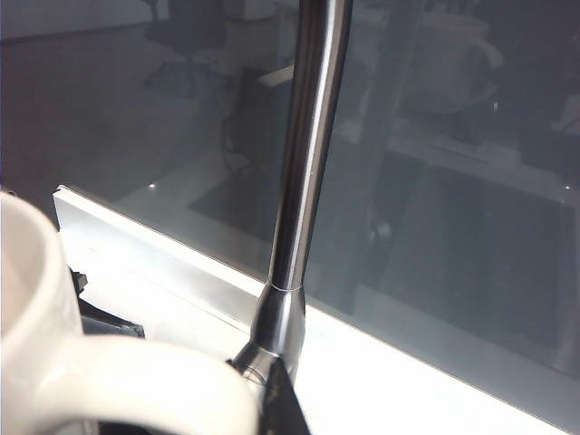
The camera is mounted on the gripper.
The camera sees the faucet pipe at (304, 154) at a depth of 22.5cm.
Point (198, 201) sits 38.1cm from the camera.
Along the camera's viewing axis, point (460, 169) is 25.8cm out.
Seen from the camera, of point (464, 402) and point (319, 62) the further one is point (464, 402).
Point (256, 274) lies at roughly 39.8cm from the camera.
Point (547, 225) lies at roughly 24.9cm from the camera.
